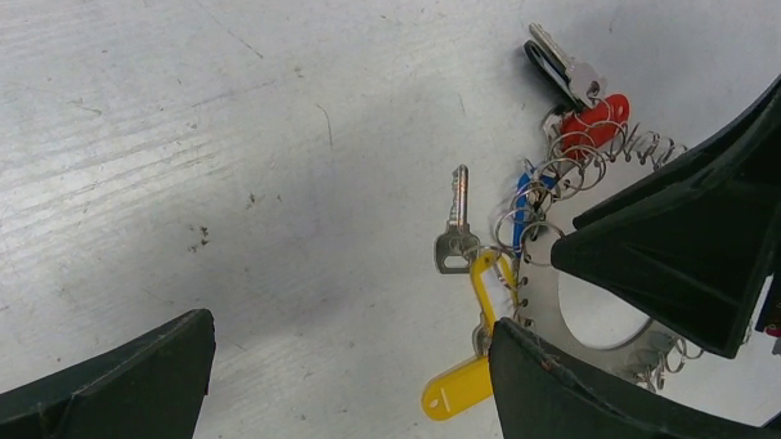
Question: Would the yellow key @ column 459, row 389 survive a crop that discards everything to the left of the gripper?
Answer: yes

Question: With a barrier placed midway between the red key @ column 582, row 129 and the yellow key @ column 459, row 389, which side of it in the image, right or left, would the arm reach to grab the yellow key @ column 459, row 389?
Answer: left

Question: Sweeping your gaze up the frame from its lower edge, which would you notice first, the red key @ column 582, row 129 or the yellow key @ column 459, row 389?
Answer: the yellow key

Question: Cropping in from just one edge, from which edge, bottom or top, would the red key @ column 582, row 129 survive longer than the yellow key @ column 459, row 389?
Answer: bottom

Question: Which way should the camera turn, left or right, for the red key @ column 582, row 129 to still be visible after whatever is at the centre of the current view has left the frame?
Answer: right

